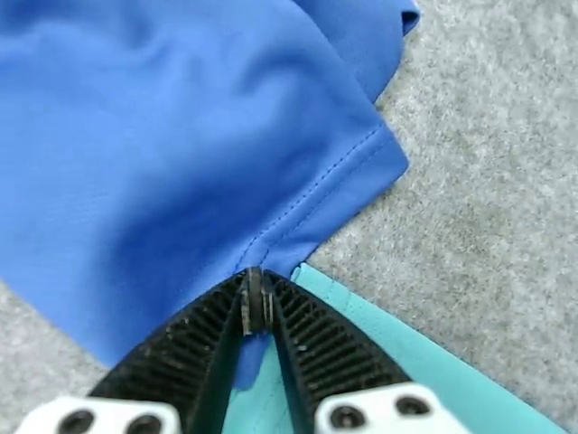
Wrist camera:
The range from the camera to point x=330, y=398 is 3.1 inches.
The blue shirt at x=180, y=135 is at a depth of 4.5 inches.
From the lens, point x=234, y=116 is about 4.6 inches away.
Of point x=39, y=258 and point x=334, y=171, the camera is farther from point x=334, y=171.
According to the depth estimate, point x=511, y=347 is 6.1 inches from the camera.
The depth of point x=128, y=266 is 4.4 inches.
